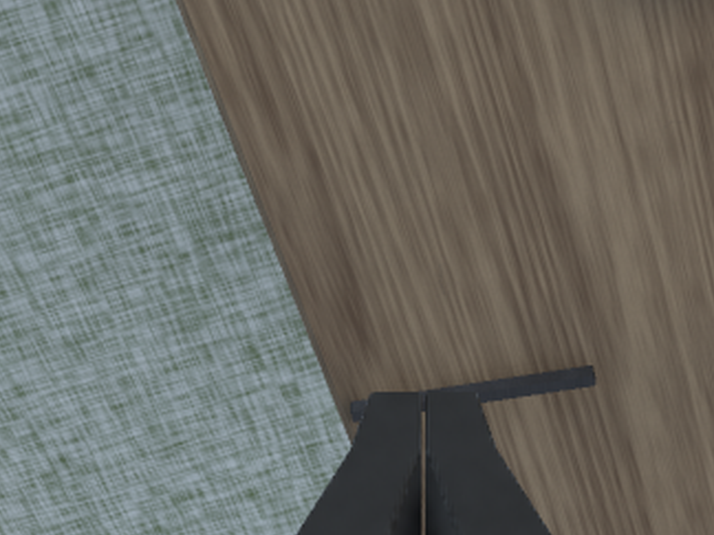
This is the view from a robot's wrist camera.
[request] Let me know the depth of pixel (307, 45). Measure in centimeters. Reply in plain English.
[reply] Pixel (307, 45) appears at a camera distance of 17.0 cm.
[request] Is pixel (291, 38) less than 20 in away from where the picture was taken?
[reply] Yep
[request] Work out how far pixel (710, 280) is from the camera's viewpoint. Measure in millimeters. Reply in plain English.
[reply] Along the camera's viewing axis, pixel (710, 280) is 182 mm out.
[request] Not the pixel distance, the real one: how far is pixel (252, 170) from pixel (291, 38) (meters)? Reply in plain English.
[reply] The distance separating pixel (252, 170) and pixel (291, 38) is roughly 0.028 m.
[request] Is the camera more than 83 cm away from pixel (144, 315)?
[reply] Yep
